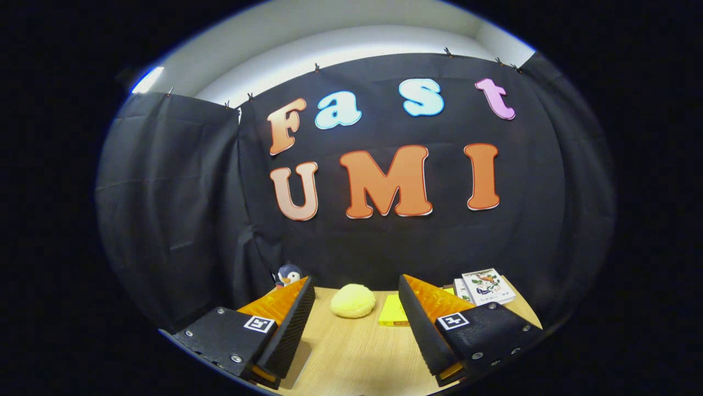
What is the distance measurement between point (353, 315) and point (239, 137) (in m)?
1.412

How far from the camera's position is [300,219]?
889 mm

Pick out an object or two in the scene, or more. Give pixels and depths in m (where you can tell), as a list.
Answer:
- flat yellow booklet [393,315]: 0.500 m
- light wooden table [357,352]
- small penguin toy [288,274]: 0.632 m

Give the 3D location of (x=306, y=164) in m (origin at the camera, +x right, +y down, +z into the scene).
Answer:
(-0.241, -0.224, 0.826)

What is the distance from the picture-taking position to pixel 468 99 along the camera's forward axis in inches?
20.64

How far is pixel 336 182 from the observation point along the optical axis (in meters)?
0.787

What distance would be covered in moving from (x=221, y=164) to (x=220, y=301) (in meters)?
1.003

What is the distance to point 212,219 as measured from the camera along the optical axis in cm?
81.2

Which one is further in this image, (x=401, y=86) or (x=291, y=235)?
(x=291, y=235)

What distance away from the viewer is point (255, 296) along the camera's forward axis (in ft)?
2.971

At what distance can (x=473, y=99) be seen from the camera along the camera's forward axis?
1.697 ft

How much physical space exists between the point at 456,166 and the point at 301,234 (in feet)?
2.660

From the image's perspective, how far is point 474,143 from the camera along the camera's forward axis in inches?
22.12

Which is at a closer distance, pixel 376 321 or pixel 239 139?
pixel 376 321

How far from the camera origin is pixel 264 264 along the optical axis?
1.025 m

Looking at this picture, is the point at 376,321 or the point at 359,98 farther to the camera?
the point at 359,98

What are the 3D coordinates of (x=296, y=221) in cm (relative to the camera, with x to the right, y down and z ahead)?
(-31.0, 10.0, 90.3)

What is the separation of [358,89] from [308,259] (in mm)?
1017
